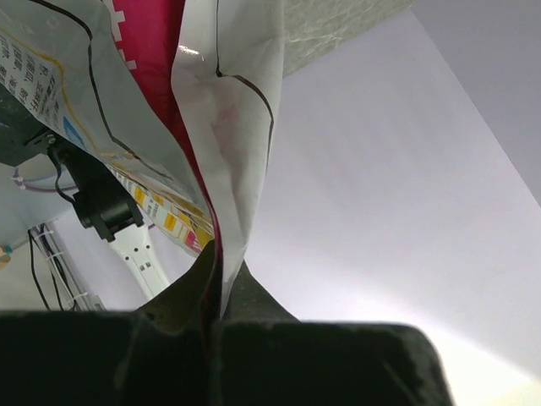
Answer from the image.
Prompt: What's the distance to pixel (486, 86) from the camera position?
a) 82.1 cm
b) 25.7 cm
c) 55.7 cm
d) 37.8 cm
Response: a

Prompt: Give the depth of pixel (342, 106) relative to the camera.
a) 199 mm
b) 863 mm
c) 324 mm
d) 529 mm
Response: b

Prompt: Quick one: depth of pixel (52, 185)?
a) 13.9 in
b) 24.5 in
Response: b

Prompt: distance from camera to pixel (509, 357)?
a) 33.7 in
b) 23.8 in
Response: a

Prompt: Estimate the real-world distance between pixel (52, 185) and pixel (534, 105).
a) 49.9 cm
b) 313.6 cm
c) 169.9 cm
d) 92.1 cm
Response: d

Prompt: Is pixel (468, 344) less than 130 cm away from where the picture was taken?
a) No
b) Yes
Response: b

